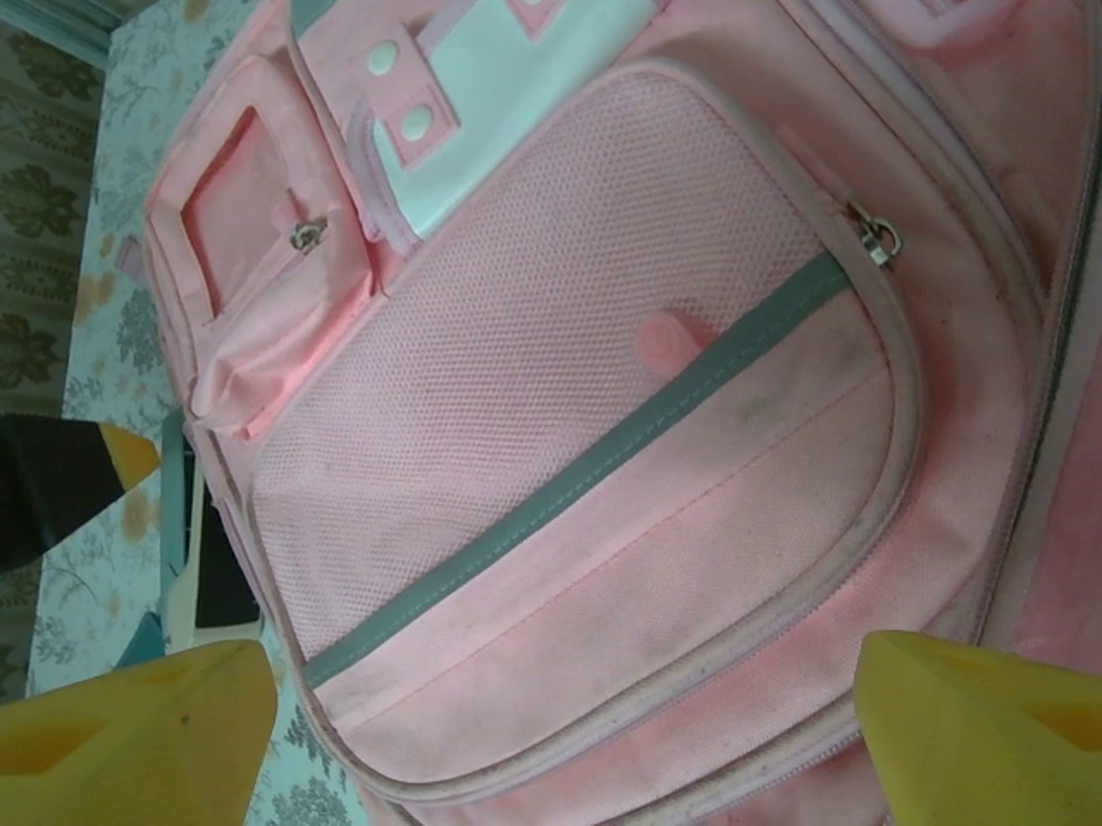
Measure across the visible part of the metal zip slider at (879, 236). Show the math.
Real span ≈ 1.5 cm
Endpoints: (859, 203), (893, 258)
Span in pixels = √((893 − 859)² + (258 − 203)²) = 65 px
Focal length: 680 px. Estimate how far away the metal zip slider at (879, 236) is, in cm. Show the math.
Distance from the camera = focal length × real span / span in pixels = 680 × 1.5 / 65 = 15.7 cm
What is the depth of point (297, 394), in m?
0.25
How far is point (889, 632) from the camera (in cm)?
8.7
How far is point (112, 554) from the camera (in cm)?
49.3
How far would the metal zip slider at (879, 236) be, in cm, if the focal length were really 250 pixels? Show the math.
Distance from the camera = focal length × real span / span in pixels = 250 × 1.5 / 65 = 5.8 cm
